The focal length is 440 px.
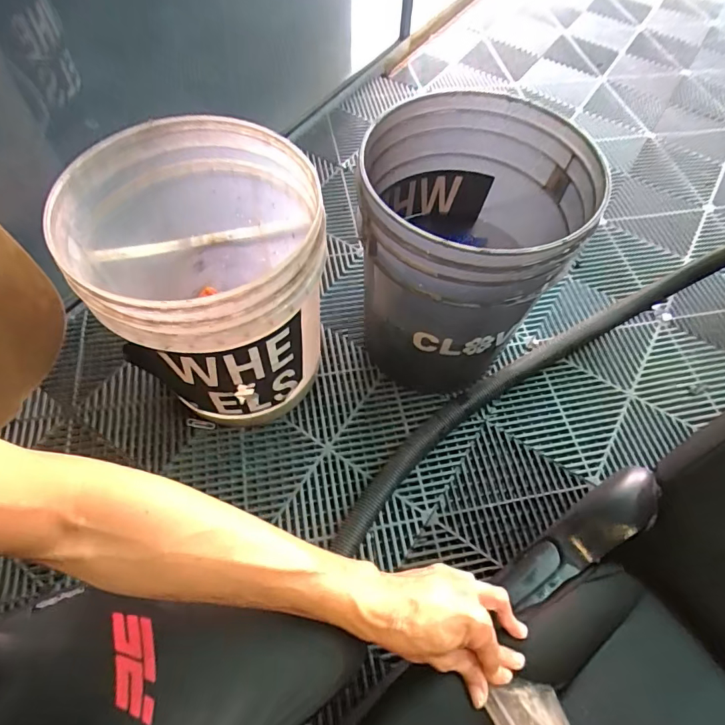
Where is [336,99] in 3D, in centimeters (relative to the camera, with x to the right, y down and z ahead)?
(-7.4, -74.4, 125.2)

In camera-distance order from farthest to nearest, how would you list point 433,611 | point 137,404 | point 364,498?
point 137,404
point 364,498
point 433,611

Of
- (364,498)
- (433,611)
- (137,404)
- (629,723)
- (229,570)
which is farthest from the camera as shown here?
(137,404)

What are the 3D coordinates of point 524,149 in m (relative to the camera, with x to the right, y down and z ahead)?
(0.231, -0.303, 0.633)

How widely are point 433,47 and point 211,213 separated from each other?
101.8 cm

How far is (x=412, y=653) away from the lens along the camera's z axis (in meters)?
0.362

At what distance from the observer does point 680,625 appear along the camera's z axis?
46.1 centimetres

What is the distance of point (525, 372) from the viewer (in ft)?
2.659

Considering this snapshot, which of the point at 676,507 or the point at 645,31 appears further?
the point at 645,31

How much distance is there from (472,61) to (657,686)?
143.9cm

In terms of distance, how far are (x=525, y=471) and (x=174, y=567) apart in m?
0.594

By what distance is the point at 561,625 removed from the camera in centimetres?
44.6

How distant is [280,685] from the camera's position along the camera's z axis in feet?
1.203

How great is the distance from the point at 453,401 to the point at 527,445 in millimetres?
145

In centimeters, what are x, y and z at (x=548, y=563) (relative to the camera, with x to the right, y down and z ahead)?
(20.6, 22.2, 49.2)

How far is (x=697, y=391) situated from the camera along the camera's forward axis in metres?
0.811

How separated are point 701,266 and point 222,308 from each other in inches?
32.92

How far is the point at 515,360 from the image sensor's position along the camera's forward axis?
0.822 metres

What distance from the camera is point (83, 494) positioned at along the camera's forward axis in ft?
0.968

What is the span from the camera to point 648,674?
0.435 m

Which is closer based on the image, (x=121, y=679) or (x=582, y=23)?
(x=121, y=679)

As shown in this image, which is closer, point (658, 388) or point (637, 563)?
point (637, 563)

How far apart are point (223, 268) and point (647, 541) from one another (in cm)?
75.1
